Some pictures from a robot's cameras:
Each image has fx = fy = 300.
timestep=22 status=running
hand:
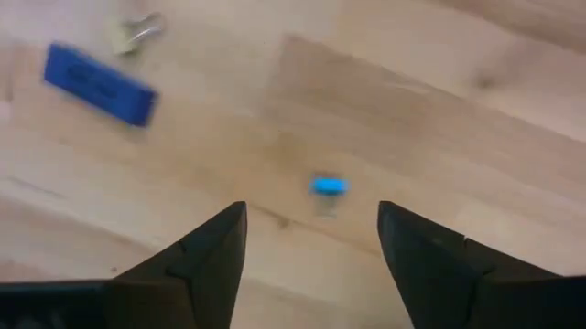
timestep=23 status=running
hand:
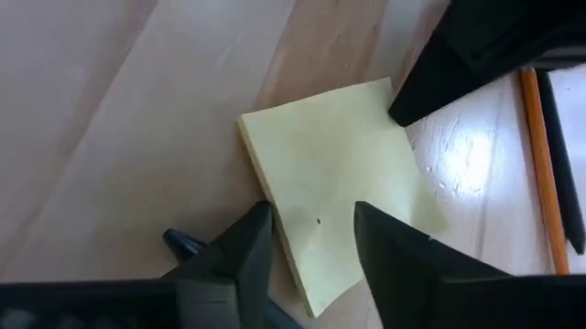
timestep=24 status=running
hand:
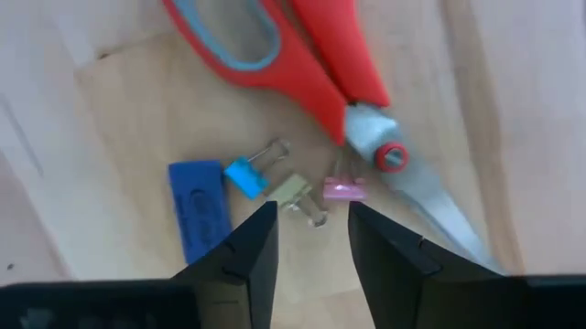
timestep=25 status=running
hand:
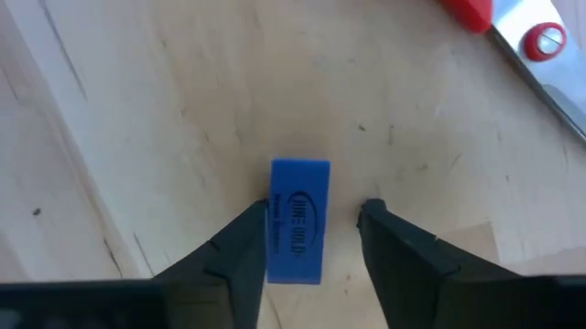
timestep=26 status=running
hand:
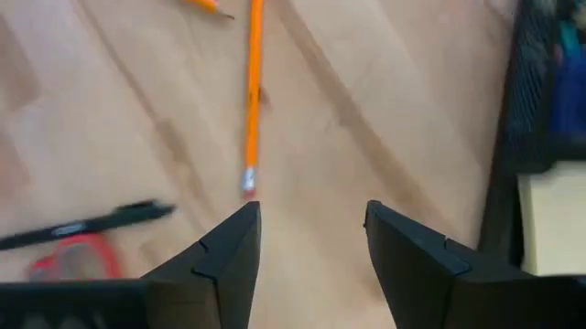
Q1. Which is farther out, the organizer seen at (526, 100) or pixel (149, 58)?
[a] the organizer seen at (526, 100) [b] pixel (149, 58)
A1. [b]

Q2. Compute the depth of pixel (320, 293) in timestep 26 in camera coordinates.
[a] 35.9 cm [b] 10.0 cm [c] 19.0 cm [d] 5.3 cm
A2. [c]

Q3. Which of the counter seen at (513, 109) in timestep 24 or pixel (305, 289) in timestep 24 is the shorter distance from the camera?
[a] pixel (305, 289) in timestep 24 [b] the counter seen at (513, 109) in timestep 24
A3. [b]

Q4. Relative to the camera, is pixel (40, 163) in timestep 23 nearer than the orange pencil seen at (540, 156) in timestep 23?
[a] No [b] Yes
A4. [b]

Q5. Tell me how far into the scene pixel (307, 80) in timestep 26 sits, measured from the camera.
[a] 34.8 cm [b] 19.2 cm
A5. [b]

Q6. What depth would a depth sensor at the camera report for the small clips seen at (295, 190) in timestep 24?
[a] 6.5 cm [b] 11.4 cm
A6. [b]

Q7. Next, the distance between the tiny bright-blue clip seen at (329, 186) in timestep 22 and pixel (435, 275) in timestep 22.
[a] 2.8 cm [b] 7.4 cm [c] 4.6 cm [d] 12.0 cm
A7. [b]

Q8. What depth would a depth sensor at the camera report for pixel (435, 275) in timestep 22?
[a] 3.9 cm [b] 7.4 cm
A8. [b]

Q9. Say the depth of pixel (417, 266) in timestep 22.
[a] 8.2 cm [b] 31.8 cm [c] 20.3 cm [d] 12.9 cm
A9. [a]

